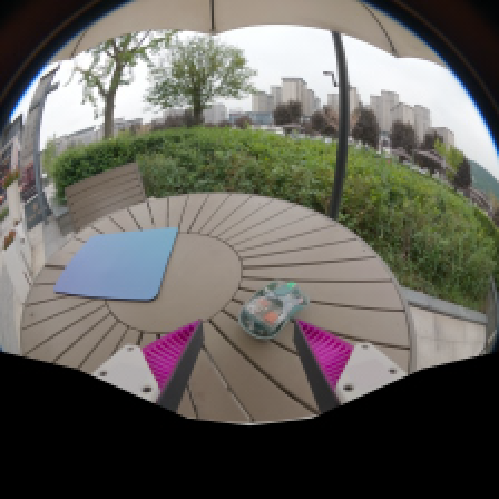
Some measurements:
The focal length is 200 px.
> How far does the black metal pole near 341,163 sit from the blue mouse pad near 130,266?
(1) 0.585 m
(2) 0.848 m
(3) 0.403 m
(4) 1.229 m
(2)
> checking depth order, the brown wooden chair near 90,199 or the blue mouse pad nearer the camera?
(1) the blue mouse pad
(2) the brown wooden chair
(1)
